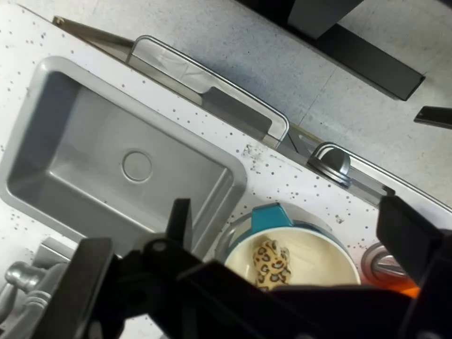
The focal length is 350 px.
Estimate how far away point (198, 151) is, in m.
0.384
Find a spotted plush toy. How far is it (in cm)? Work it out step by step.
Position in the image: (271, 254)
Edge pixels: (254, 266), (288, 263)
Apparent size = sqrt((288 - 254)^2 + (266 - 263)^2) = 34 px
Real size ≈ 3.4 cm
Distance = focal length * real size / apparent size = 350 * 3.4 / 34 = 35.0 cm
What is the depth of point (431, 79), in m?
0.861
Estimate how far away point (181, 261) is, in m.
0.105
